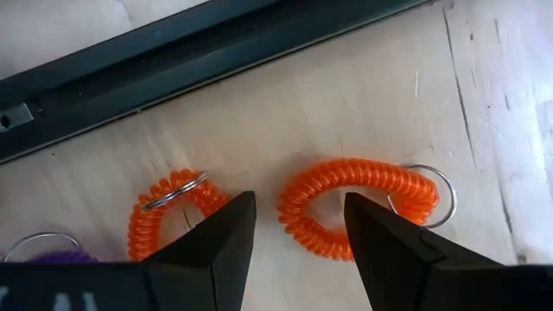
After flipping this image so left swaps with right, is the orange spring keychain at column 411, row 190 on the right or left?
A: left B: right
A

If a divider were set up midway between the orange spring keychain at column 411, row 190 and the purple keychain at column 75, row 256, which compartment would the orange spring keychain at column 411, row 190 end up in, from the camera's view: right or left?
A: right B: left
A

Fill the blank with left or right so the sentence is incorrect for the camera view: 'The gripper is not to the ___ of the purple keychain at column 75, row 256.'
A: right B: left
A

